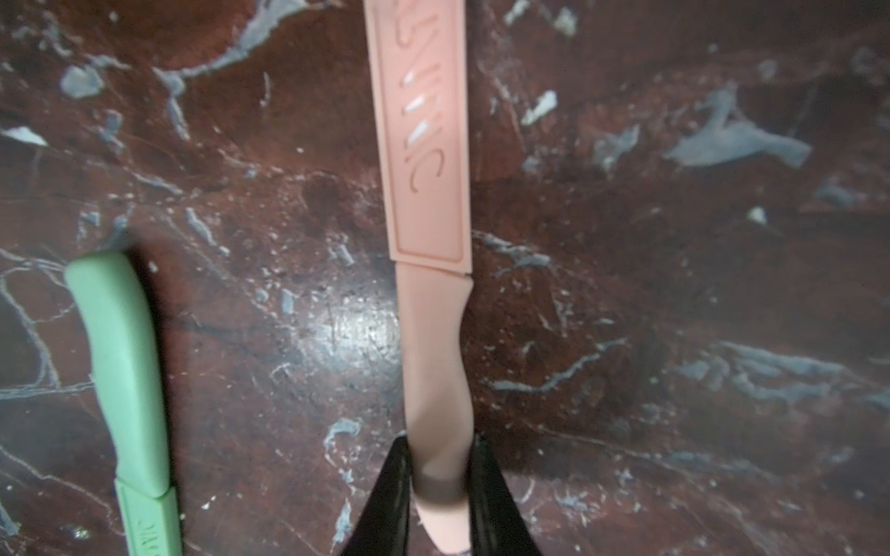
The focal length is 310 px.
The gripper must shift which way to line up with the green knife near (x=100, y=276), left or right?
Left
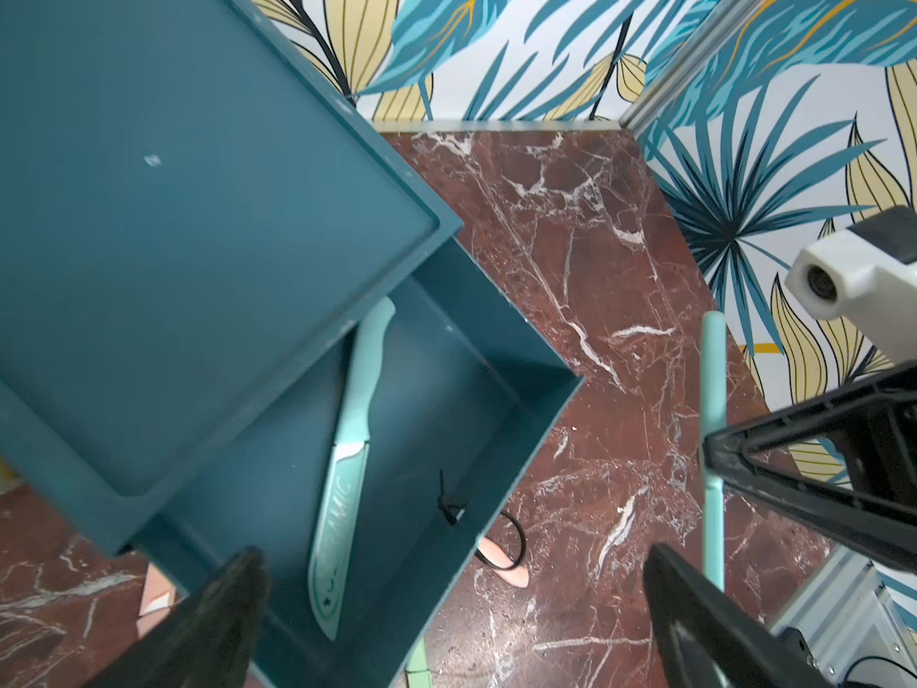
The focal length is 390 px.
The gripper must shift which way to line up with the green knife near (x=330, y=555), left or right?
Left
